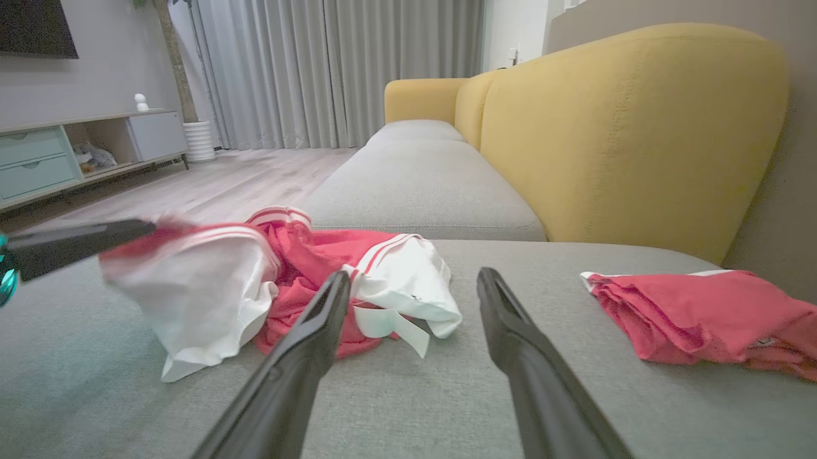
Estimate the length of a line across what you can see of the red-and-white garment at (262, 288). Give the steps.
True span: about 26.6 cm
Edges: (136, 301), (448, 270)
Span in the image = sqrt((448 - 136)^2 + (301 - 270)^2) = 314 px
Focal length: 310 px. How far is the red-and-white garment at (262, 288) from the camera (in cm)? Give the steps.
Depth = focal length * true span / span in the image = 310 * 26.6 / 314 = 26.3 cm
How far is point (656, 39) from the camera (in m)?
0.45
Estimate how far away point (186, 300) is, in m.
0.24
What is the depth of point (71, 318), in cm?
29.6
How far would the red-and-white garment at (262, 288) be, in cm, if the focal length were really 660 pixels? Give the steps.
Depth = focal length * true span / span in the image = 660 * 26.6 / 314 = 55.9 cm
